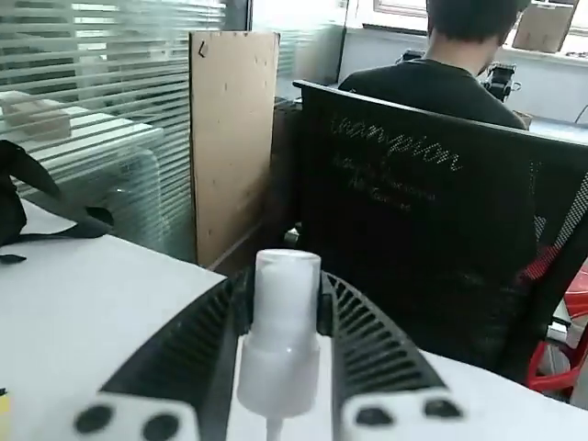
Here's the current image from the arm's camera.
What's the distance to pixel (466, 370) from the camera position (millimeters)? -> 487 mm.
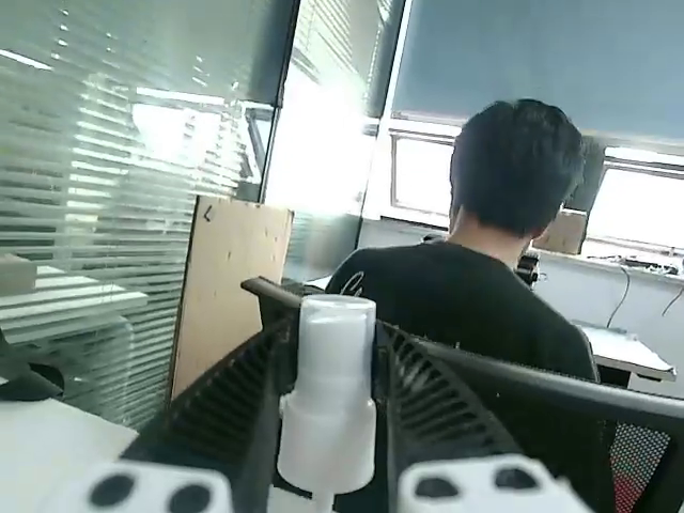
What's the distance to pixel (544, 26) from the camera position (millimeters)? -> 1984 mm.
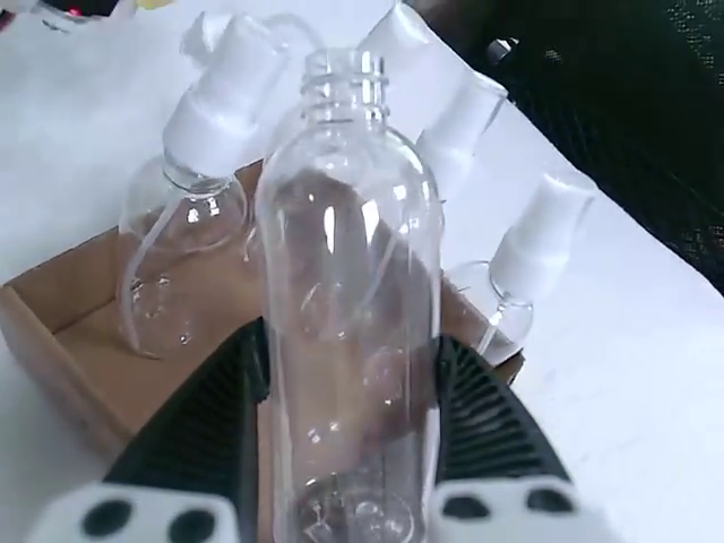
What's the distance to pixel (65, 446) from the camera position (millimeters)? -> 213 mm.
